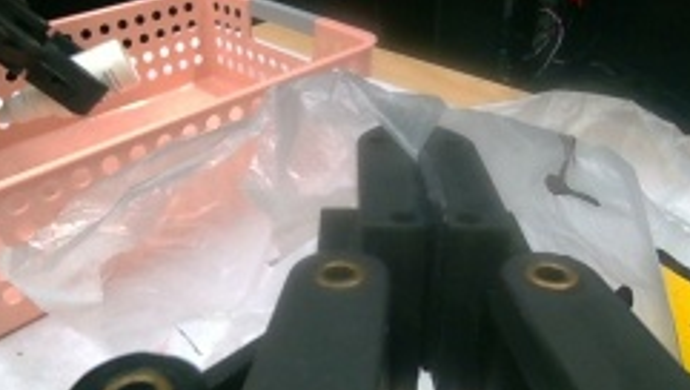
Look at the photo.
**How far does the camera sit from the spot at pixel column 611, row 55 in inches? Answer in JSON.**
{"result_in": 73.6}

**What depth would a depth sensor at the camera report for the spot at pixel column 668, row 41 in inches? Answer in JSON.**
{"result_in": 66.5}

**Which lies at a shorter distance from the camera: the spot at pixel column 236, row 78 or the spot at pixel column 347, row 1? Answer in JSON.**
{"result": "spot at pixel column 236, row 78"}

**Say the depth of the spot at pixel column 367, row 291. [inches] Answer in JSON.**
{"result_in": 2.8}

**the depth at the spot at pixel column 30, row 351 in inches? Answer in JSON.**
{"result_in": 11.9}

